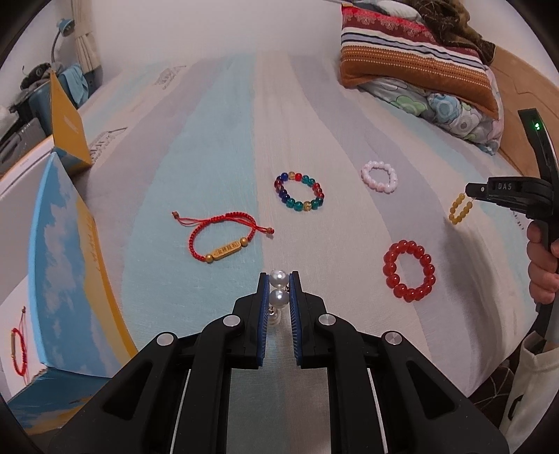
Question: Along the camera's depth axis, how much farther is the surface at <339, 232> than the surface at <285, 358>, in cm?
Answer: by 7.8 centimetres

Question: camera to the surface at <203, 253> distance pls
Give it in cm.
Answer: 20.0 centimetres, roughly.

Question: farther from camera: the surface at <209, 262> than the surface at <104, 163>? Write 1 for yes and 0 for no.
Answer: 0

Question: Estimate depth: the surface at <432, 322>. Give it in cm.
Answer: Around 17.1 centimetres.

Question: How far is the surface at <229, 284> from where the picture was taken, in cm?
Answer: Depth: 18.6 centimetres.

